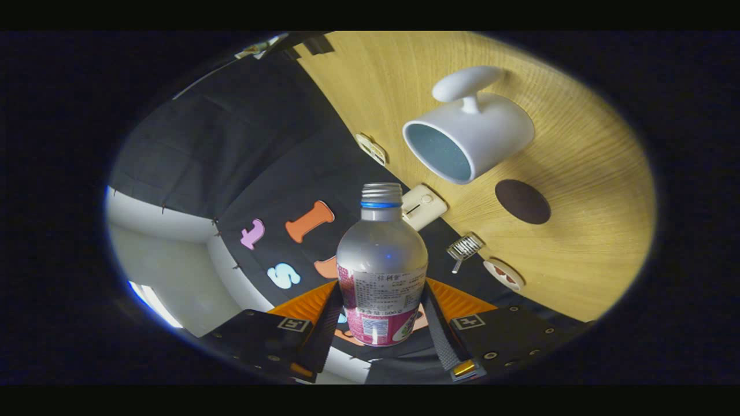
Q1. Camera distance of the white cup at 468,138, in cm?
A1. 8 cm

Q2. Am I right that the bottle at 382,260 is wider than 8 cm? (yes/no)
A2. no

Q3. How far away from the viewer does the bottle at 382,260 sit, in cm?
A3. 10 cm

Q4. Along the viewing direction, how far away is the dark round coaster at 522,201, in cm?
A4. 19 cm

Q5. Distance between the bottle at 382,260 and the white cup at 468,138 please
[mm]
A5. 90 mm

